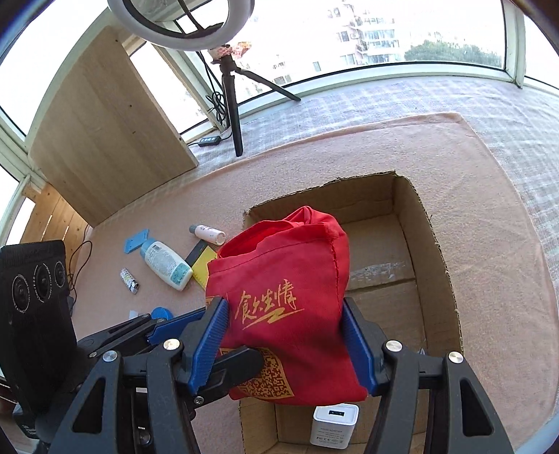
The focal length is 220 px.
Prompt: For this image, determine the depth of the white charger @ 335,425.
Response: The depth is 11.4 cm.

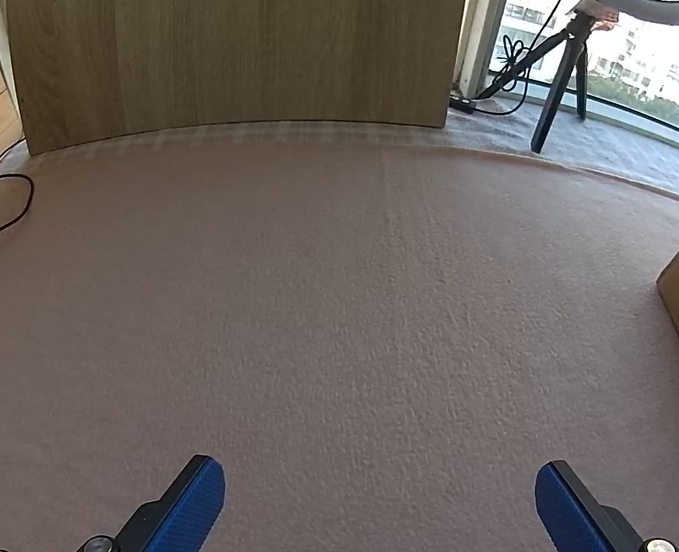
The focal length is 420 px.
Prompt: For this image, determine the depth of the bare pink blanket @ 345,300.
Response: The depth is 28.5 cm.

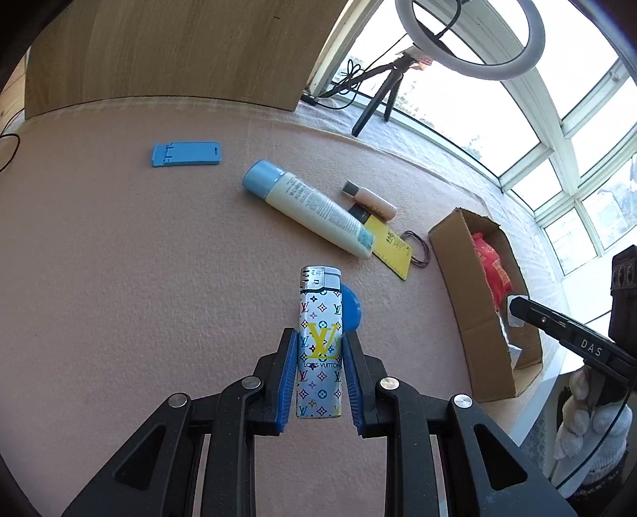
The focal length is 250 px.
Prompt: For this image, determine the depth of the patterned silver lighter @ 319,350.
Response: The depth is 11.6 cm.

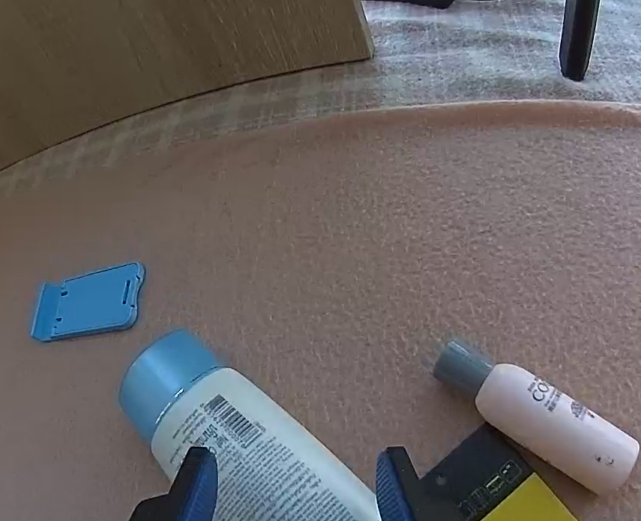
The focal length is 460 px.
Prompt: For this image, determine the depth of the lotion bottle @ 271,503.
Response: The depth is 12.3 cm.

